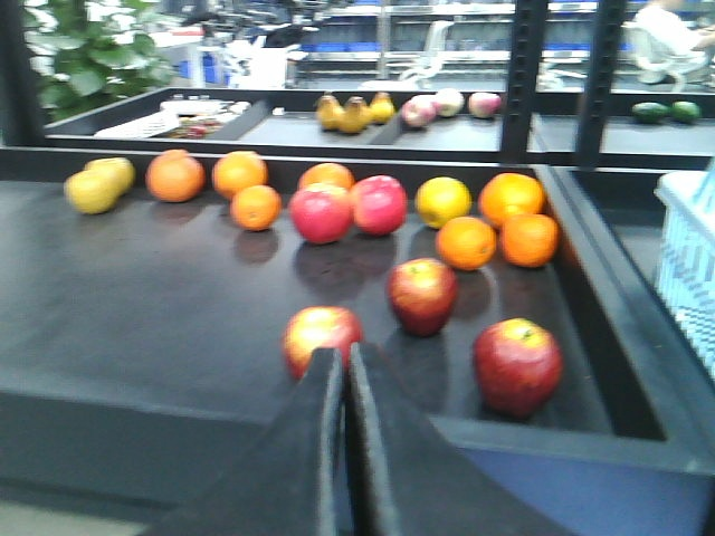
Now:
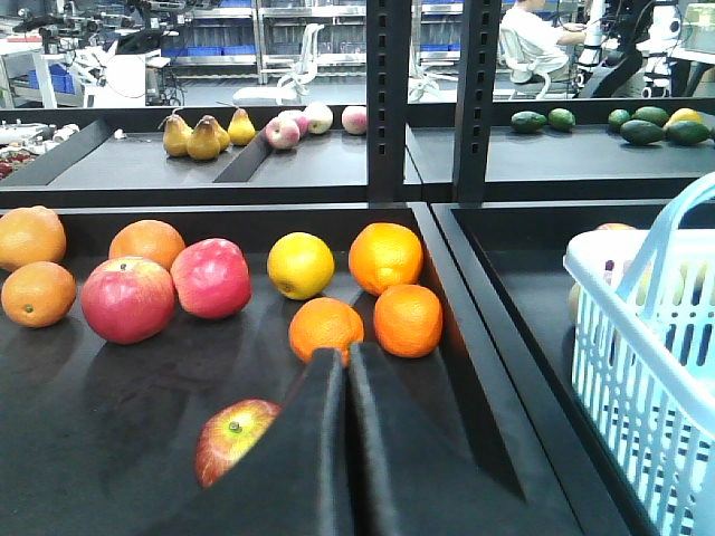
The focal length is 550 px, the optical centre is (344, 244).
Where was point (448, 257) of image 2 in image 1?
[564, 200]
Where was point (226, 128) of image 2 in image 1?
[368, 108]
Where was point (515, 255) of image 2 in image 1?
[624, 213]
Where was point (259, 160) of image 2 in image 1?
[397, 134]
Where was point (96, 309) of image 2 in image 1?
[302, 216]
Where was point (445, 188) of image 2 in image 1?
[564, 156]
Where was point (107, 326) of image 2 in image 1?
[308, 228]
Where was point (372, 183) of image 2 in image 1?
[502, 147]
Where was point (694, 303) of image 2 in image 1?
out of view
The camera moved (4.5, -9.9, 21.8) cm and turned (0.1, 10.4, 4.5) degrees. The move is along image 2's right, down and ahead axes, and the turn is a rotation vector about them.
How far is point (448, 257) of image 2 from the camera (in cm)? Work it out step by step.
Match in image 1: (564, 200)
Lens distortion: small
Corrected for the turn = (564, 200) rotated by (-0.1, -10.4, -4.5) degrees = (451, 191)
Disparity in y = 191 − 257 = -66 px
Pixels from centre = 191 − 244 = -53 px
Depth = (focal length × move down − pixels from centre × move ahead) ÷ disparity = (550 × (-9.9) − (-53) × 21.8) ÷ (-66) = (-5445 − (-1155.4)) ÷ (-66) = -4289.6 ÷ (-66) = 65.0 cm
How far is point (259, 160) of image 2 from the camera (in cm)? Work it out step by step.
Match in image 1: (397, 134)
Lens distortion: small
Corrected for the turn = (397, 134) rotated by (-0.1, -10.4, -4.5) degrees = (288, 135)
Disparity in x = 288 − 259 = 29 px
Pixels from centre = 288 − 344 = -56 px
Depth = (focal length × move right − pixels from centre × move ahead) ÷ disparity = (550 × 4.5 − (-56) × 21.8) ÷ 29 = (2475 − (-1220.8)) ÷ 29 = 3695.8 ÷ 29 = 127.4 cm
